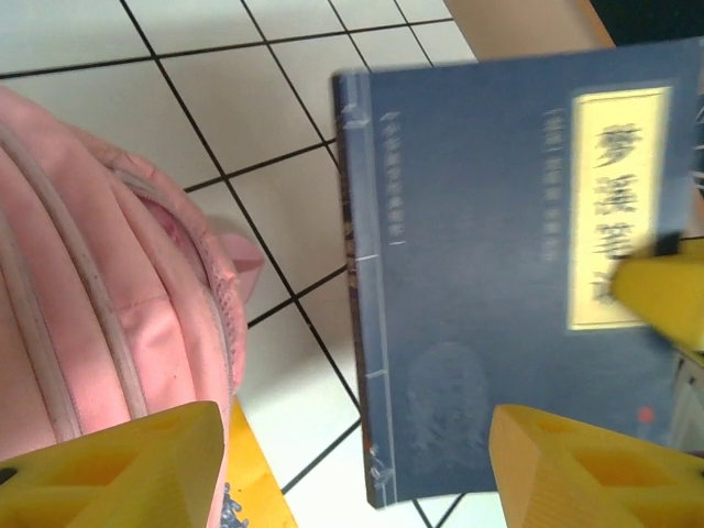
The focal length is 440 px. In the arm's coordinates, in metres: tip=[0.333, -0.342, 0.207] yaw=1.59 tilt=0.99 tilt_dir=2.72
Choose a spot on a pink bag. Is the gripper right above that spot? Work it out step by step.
Pink bag: pixel (100, 286)
Going straight down, the gripper lands at: (171, 438)
Offset right in the image ≈ -0.052 m
Offset up in the image ≈ 0.055 m
Image right, in the arm's axes = (cos(yaw), sin(yaw)) = (cos(1.59), sin(1.59)) = (-0.019, 1.000)
Image up, in the arm's axes = (-sin(yaw), cos(yaw)) = (-1.000, -0.019)
Move = offset right · image right + offset up · image up = -0.052 · (-0.019, 1.000) + 0.055 · (-1.000, -0.019) = (-0.054, -0.053) m
New position = tip + move = (0.333, -0.342) + (-0.054, -0.053) = (0.279, -0.395) m
Length of the move = √((-0.054)² + (-0.053)²) = 0.076 m
Lined up (within 0.02 m)? 0.076 ≥ 0.02, so no
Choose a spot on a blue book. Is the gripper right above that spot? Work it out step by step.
Blue book: pixel (506, 276)
Going straight down, the gripper lands at: (171, 438)
Offset right in the image ≈ 0.083 m
Offset up in the image ≈ 0.057 m
Image right, in the arm's axes = (cos(yaw), sin(yaw)) = (cos(1.59), sin(1.59)) = (-0.019, 1.000)
Image up, in the arm's axes = (-sin(yaw), cos(yaw)) = (-1.000, -0.019)
Move = offset right · image right + offset up · image up = 0.083 · (-0.019, 1.000) + 0.057 · (-1.000, -0.019) = (-0.059, 0.082) m
New position = tip + move = (0.333, -0.342) + (-0.059, 0.082) = (0.274, -0.260) m
Length of the move = √((-0.059)² + 0.082²) = 0.101 m
Lined up (within 0.02 m)? 0.101 ≥ 0.02, so no
